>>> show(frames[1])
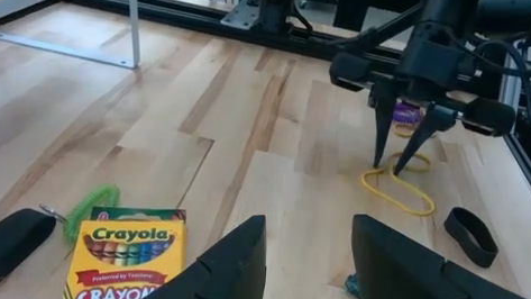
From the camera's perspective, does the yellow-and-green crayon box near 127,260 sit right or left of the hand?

left

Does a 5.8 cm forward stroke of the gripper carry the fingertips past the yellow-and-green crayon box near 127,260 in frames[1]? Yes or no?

no

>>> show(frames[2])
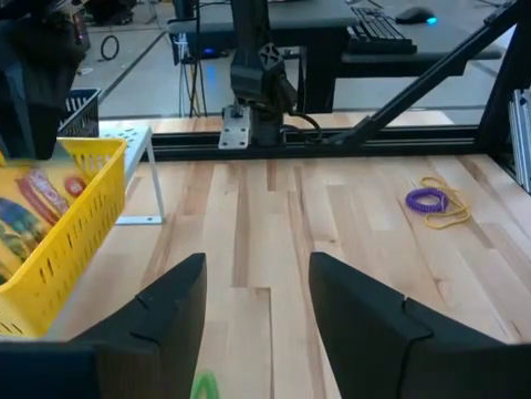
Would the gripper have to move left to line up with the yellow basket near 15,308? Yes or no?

yes

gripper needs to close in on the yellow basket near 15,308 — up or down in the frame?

down

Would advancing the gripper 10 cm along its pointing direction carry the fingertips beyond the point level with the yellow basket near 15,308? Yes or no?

yes

